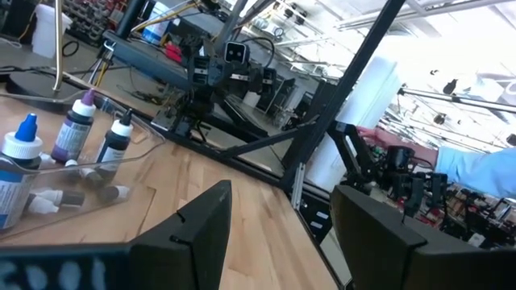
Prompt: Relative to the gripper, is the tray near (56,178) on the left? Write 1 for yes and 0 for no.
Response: 1

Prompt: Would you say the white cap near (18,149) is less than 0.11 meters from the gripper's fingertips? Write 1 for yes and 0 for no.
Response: 0

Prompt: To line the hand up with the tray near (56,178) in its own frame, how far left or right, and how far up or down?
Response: left 0.231 meters, then down 0.071 meters

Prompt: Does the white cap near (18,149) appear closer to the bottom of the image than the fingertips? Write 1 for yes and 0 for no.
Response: 0

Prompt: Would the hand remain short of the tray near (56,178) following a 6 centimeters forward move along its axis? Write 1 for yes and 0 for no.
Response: 1

